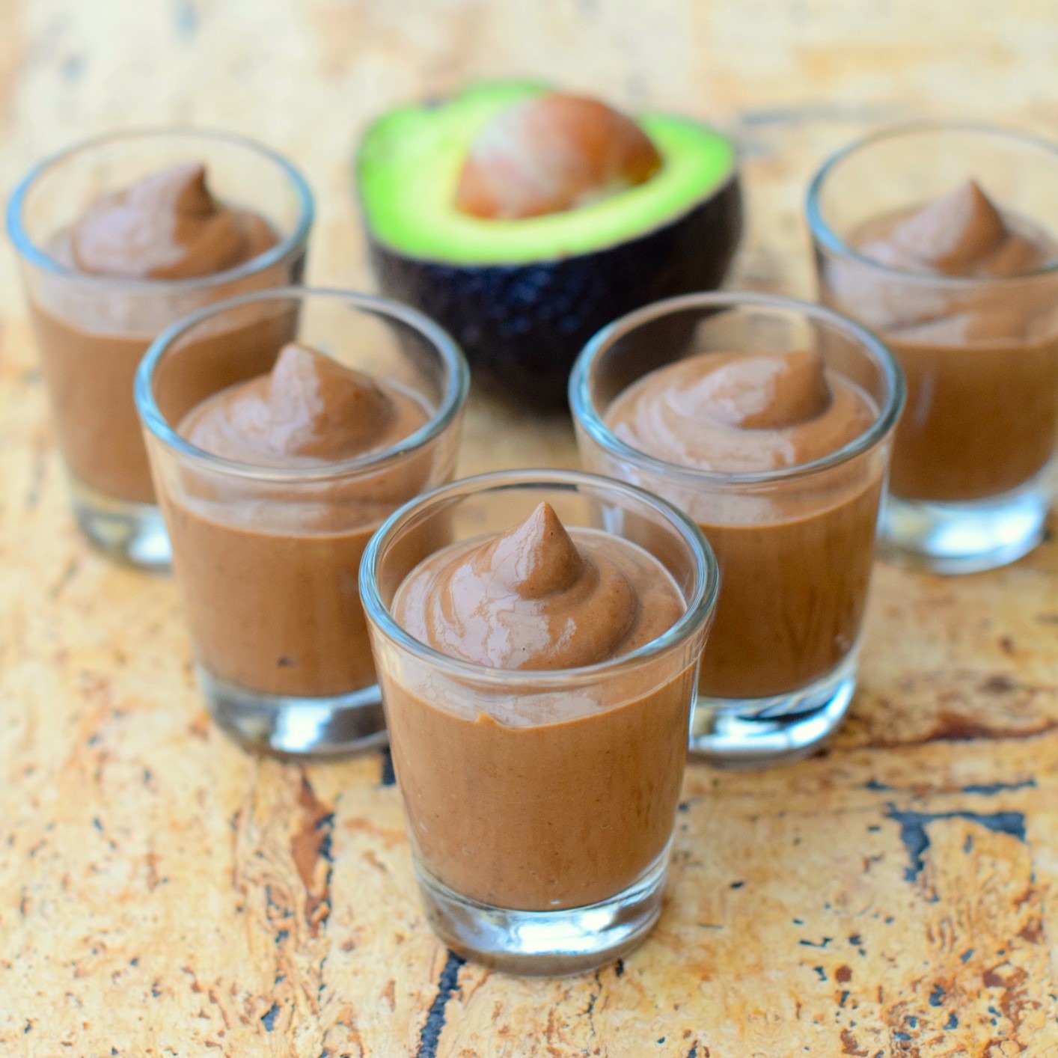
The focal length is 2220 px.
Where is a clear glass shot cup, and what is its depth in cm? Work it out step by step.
Location: (538, 741)
Edges: (533, 474), (546, 973)
Size in pixels = √((546 - 533)² + (973 - 474)²) = 499 px
Physical size ≈ 7.0 cm
Distance = focal length × physical size / size in pixels = 2220 × 7.0 / 499 = 31.1 cm
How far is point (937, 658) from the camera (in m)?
0.379
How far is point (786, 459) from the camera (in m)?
0.335
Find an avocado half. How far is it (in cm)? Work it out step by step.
Location: (539, 256)
Edges: (368, 230), (733, 247)
Size in pixels = √((733 - 368)² + (247 - 230)²) = 365 px
Physical size ≈ 6.7 cm
Distance = focal length × physical size / size in pixels = 2220 × 6.7 / 365 = 40.8 cm
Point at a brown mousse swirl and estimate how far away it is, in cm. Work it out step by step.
Location: (538, 598)
Edges: (396, 600), (677, 595)
Size in pixels = √((677 - 396)² + (600 - 595)²) = 281 px
Physical size ≈ 3.8 cm
Distance = focal length × physical size / size in pixels = 2220 × 3.8 / 281 = 30.0 cm
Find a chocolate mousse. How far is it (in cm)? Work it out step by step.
Location: (528, 745)
Edges: (538, 910), (541, 503)
Size in pixels = √((541 - 538)² + (910 - 503)²) = 407 px
Physical size ≈ 5.6 cm
Distance = focal length × physical size / size in pixels = 2220 × 5.6 / 407 = 30.5 cm
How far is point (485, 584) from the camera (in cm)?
30.5
